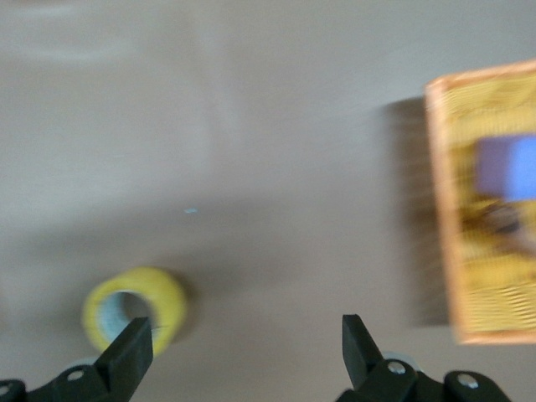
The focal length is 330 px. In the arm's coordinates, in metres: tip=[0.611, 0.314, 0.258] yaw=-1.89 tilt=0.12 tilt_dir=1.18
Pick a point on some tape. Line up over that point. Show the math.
Tape: at (105, 318)
Going straight down, the gripper lands at: (282, 227)
Error right in the image ≈ -0.231 m
Error up in the image ≈ -0.116 m
Image right, in the arm's axes = (cos(yaw), sin(yaw)) = (cos(-1.89), sin(-1.89)) = (-0.314, -0.949)
Image up, in the arm's axes = (-sin(yaw), cos(yaw)) = (0.949, -0.314)
Move = error right · image right + error up · image up = -0.231 · (-0.314, -0.949) + (-0.116) · (0.949, -0.314) = (-0.038, 0.256) m
Goal = tip + move = (0.611, 0.314) + (-0.038, 0.256) = (0.573, 0.570) m
Length of the move = √((-0.038)² + 0.256²) = 0.259 m
Lined up before moving (within 0.02 m)? 0.259 ≥ 0.02, so no
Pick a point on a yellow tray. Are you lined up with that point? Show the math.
Yellow tray: at (488, 102)
Going straight down, the gripper lands at: (282, 227)
Error right in the image ≈ 0.226 m
Error up in the image ≈ 0.144 m
Image right, in the arm's axes = (cos(yaw), sin(yaw)) = (cos(-1.89), sin(-1.89)) = (-0.314, -0.949)
Image up, in the arm's axes = (-sin(yaw), cos(yaw)) = (0.949, -0.314)
Move = error right · image right + error up · image up = 0.226 · (-0.314, -0.949) + 0.144 · (0.949, -0.314) = (0.066, -0.260) m
Goal = tip + move = (0.611, 0.314) + (0.066, -0.260) = (0.677, 0.054) m
Length of the move = √(0.066² + (-0.260)²) = 0.268 m
Lined up (within 0.02 m)? 0.268 ≥ 0.02, so no
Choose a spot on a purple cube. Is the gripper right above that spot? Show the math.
Purple cube: at (507, 158)
Going straight down, the gripper lands at: (282, 227)
Error right in the image ≈ 0.229 m
Error up in the image ≈ 0.083 m
Image right, in the arm's axes = (cos(yaw), sin(yaw)) = (cos(-1.89), sin(-1.89)) = (-0.314, -0.949)
Image up, in the arm's axes = (-sin(yaw), cos(yaw)) = (0.949, -0.314)
Move = error right · image right + error up · image up = 0.229 · (-0.314, -0.949) + 0.083 · (0.949, -0.314) = (0.007, -0.243) m
Goal = tip + move = (0.611, 0.314) + (0.007, -0.243) = (0.618, 0.071) m
Length of the move = √(0.007² + (-0.243)²) = 0.243 m
Lined up (within 0.02 m)? 0.243 ≥ 0.02, so no
